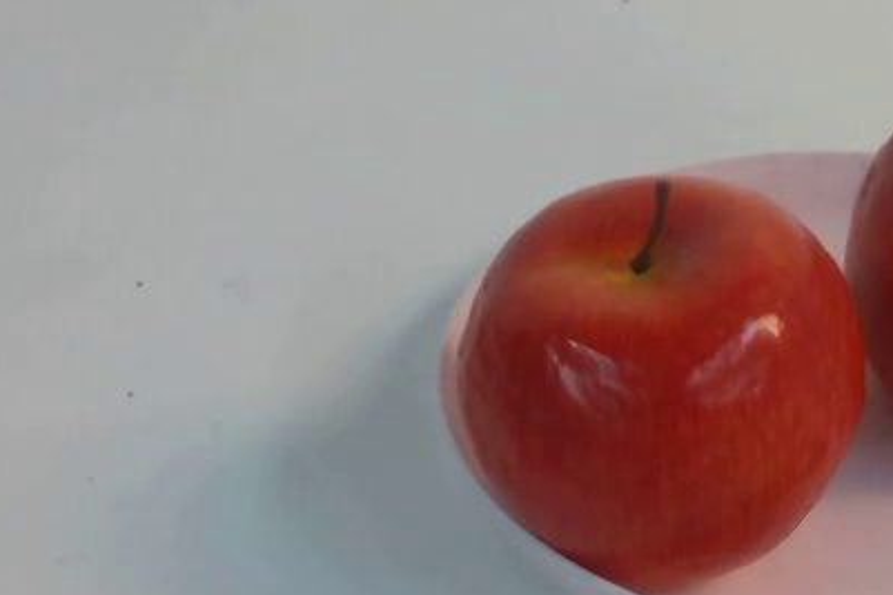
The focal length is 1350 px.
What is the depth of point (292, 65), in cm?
49.1
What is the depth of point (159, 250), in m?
0.41
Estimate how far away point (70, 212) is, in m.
0.43
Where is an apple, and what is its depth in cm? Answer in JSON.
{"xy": [660, 371], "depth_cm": 23.7}
